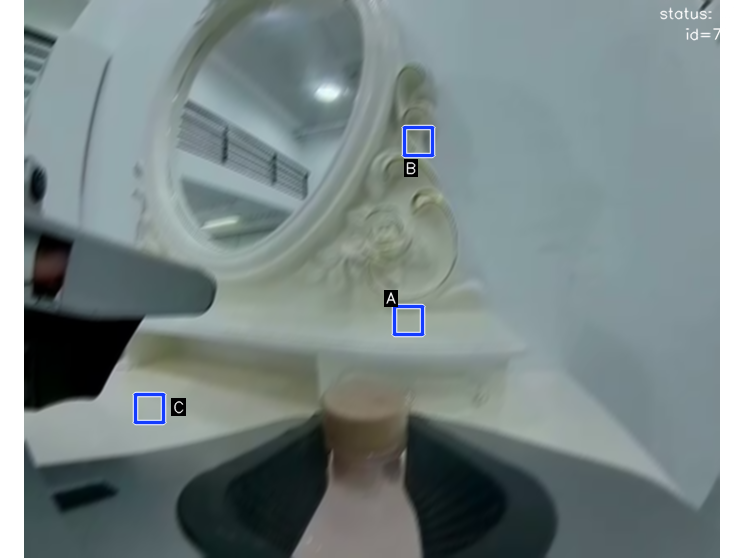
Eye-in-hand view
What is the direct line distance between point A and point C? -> 33.2 centimetres
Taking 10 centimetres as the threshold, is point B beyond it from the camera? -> yes
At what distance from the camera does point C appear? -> 22.6 centimetres
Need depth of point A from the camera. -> 27.7 centimetres
